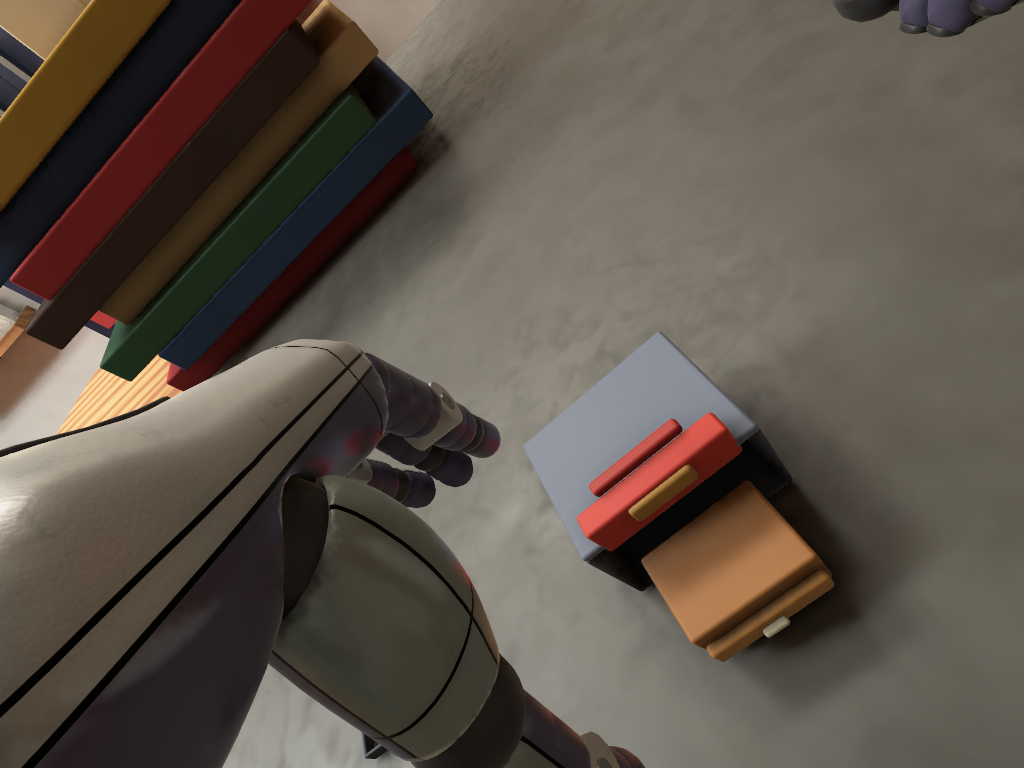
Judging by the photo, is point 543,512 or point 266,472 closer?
point 266,472

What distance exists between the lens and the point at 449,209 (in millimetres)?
660

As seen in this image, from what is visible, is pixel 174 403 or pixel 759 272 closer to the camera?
pixel 174 403

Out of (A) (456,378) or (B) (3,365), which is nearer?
(A) (456,378)

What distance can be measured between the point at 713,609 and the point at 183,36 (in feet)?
2.52

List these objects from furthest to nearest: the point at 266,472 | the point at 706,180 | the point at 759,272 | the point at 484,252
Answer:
the point at 484,252, the point at 706,180, the point at 759,272, the point at 266,472

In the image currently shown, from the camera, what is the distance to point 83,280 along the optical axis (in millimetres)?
691

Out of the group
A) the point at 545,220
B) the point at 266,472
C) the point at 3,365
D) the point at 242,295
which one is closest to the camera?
the point at 266,472

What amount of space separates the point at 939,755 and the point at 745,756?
7.1 cm

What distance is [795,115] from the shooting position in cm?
40.0

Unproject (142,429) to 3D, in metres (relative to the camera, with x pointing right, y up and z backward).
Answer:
(-0.047, -0.006, -0.069)

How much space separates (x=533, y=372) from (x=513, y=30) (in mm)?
663

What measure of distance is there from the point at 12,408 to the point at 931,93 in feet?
12.19

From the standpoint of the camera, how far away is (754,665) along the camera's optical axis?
0.25 m

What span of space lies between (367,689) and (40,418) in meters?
3.69

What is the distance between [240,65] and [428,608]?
2.386ft

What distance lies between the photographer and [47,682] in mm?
45

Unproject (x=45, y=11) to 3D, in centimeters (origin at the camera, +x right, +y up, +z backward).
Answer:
(-62.1, 49.6, -72.2)

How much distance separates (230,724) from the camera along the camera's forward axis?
6.1cm

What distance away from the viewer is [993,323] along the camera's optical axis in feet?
0.85

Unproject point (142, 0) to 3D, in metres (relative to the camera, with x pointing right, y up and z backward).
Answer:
(-0.379, 0.393, -0.556)

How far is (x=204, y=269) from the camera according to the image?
0.73 metres

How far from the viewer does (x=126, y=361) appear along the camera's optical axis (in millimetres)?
771
